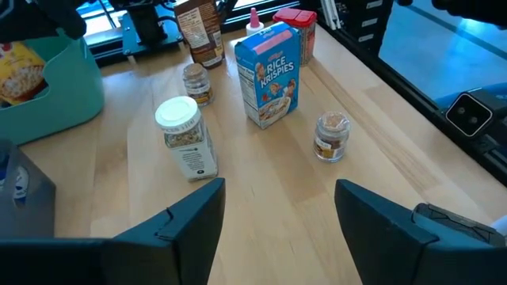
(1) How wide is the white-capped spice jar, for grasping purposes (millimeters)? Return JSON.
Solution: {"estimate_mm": 46}
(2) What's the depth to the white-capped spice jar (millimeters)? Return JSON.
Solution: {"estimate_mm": 270}
